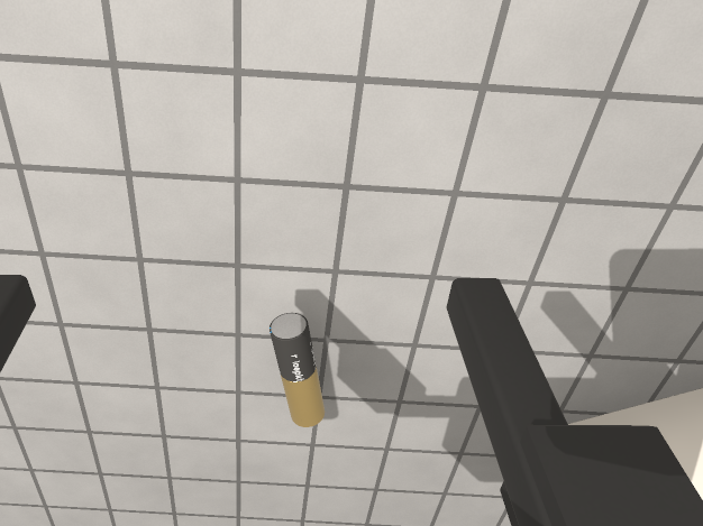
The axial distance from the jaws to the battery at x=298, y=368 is 8.3 cm.
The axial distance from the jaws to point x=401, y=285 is 9.9 cm.
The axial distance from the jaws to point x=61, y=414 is 10.6 cm.
